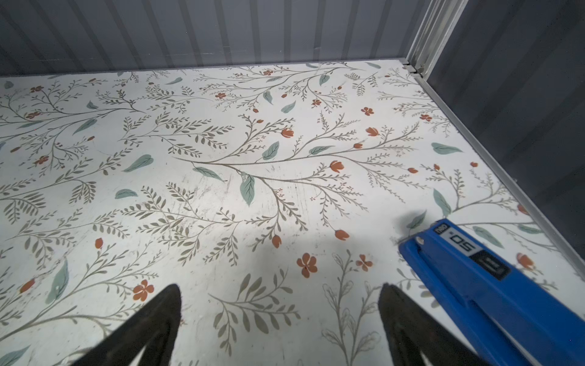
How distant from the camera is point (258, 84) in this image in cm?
32.7

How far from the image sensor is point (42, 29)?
1.163 feet

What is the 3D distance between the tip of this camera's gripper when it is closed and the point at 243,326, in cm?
7.1

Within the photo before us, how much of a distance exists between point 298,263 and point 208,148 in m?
0.160

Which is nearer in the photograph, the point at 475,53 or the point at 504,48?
the point at 504,48

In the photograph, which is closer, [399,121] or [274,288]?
[274,288]

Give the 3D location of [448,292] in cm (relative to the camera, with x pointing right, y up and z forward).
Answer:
(11.7, -7.5, 14.5)

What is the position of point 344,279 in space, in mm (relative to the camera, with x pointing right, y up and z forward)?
(47, -72, 159)

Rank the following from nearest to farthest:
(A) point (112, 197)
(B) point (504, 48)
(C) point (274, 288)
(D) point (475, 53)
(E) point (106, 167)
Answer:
(C) point (274, 288), (A) point (112, 197), (E) point (106, 167), (B) point (504, 48), (D) point (475, 53)

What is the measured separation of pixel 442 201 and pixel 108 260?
0.303 m

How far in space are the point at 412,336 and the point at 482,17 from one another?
0.418 m

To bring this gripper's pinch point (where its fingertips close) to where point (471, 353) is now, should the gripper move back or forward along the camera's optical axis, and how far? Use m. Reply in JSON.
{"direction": "back", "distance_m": 0.035}

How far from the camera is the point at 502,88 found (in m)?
0.268

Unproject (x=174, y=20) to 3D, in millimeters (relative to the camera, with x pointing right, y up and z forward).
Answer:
(-192, 260, 359)

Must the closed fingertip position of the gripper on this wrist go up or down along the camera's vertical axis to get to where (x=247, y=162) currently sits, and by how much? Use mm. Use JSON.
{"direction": "up", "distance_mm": 68}

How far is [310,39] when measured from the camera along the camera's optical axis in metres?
0.384

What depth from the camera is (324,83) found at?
0.328 meters

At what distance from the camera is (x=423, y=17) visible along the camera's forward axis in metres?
0.359

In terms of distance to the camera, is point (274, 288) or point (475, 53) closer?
point (274, 288)

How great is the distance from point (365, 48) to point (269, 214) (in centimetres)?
38.4

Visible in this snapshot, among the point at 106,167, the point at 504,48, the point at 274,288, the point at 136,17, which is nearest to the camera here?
the point at 274,288

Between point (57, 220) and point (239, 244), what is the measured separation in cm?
17.5

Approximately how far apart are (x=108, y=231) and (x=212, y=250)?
3.83 inches

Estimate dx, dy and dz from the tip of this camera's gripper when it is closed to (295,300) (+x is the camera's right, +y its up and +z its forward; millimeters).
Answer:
(8, -33, 56)

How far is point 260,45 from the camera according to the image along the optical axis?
1.277 ft

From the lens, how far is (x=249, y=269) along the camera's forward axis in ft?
0.537

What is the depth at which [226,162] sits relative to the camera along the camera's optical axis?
23.0cm
